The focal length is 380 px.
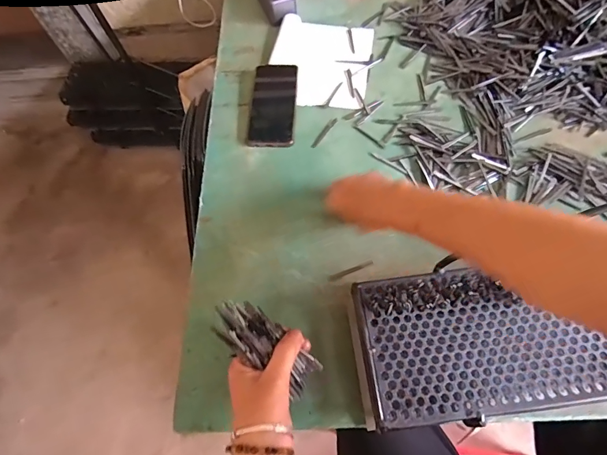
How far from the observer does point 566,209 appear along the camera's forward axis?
511 millimetres

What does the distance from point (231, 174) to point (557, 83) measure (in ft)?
1.768

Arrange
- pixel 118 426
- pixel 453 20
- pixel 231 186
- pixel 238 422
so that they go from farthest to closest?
1. pixel 118 426
2. pixel 453 20
3. pixel 231 186
4. pixel 238 422

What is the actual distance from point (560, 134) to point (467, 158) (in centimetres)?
16.0

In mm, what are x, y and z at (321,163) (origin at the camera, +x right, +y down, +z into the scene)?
(29, -98, 572)

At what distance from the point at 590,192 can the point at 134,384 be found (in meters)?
1.126

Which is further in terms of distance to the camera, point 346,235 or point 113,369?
point 113,369

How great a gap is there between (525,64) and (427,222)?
17.74 inches

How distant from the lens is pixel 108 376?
40.99 inches

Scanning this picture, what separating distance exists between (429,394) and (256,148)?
420 mm

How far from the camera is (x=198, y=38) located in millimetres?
1235

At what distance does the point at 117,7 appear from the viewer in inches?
43.99

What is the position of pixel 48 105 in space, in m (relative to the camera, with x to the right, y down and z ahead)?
(-1.090, -0.520, 1.645)

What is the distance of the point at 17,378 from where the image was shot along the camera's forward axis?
105.4 cm

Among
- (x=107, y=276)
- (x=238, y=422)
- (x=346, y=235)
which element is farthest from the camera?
(x=107, y=276)

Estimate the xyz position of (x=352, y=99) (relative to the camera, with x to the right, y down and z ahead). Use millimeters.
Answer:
(82, -215, 630)

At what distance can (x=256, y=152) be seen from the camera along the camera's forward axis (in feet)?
1.942

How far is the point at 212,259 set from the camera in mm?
507

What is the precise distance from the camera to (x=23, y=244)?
129.1cm

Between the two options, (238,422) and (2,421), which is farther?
(2,421)

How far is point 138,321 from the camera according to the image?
1.129 m

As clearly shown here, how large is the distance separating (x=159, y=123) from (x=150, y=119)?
0.033m

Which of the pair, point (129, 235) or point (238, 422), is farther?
point (129, 235)
